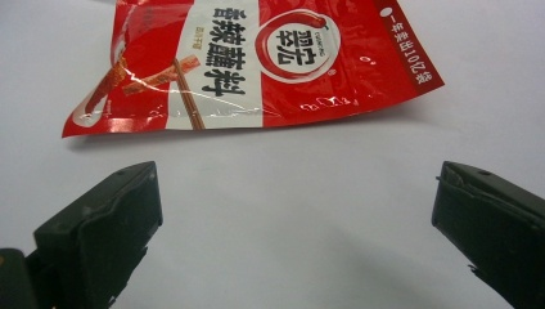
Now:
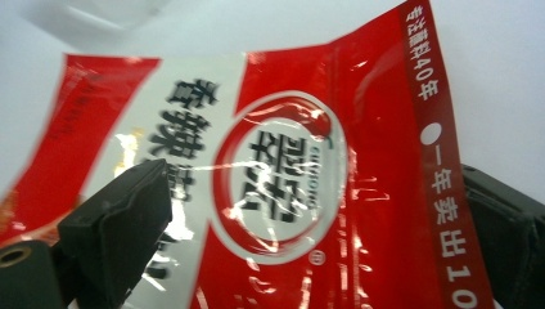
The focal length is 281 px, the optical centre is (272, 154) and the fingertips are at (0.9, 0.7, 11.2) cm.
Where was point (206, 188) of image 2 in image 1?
[253, 57]
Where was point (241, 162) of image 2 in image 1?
[272, 44]
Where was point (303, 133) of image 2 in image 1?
[308, 28]
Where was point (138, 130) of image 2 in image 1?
[201, 29]
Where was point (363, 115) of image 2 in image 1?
[343, 12]
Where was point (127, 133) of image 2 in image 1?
[194, 30]
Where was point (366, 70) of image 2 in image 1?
out of view
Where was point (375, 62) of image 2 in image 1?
out of view
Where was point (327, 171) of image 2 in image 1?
[327, 40]
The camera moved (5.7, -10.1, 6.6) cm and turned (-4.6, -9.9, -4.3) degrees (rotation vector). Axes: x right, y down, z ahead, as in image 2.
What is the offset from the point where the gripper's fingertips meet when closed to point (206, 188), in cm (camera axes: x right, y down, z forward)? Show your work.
Same point in image 1: (253, 57)
Lens distortion: small
Without the rotation = (253, 57) rotated by (4.6, 9.9, 4.3) degrees = (310, 31)
Disparity in y = 31 - 188 = -157 px
Pixels from centre = 31 - 154 = -123 px
Depth = (focal length * move down - pixels from centre * move ahead) / disparity = (281 * (-10.1) - (-123) * 6.6) / (-157) = (-2838.1 - (-811.8)) / (-157) = -2026.3 / (-157) = 12.9 cm
Right of the camera = (x - centre x) * depth / focal length = (206 - 272) * 12.9 / 281 = -3.0 cm
Down from the camera = (y - centre y) * depth / focal length = (188 - 154) * 12.9 / 281 = 1.6 cm
From the fingertips = (right, down, depth) - fingertips = (-3.0, 1.6, 12.9) - (0.9, 0.7, 11.2) = (-3.9, 0.9, 1.7) cm
Between the fingers? maybe
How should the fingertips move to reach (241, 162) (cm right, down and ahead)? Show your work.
Same point in image 1: (272, 44)
Lens distortion: small
Without the rotation = (272, 44) rotated by (4.6, 9.9, 4.3) degrees = (332, 17)
Disparity in y = 17 - 162 = -145 px
Pixels from centre = 17 - 154 = -137 px
Depth = (focal length * move down - pixels from centre * move ahead) / disparity = (281 * (-10.1) - (-137) * 6.6) / (-145) = (-2838.1 - (-904.2)) / (-145) = -1933.9 / (-145) = 13.3 cm
Right of the camera = (x - centre x) * depth / focal length = (241 - 272) * 13.3 / 281 = -1.5 cm
Down from the camera = (y - centre y) * depth / focal length = (162 - 154) * 13.3 / 281 = 0.4 cm
From the fingertips = (right, down, depth) - fingertips = (-1.5, 0.4, 13.3) - (0.9, 0.7, 11.2) = (-2.4, -0.3, 2.1) cm
Between the fingers? no
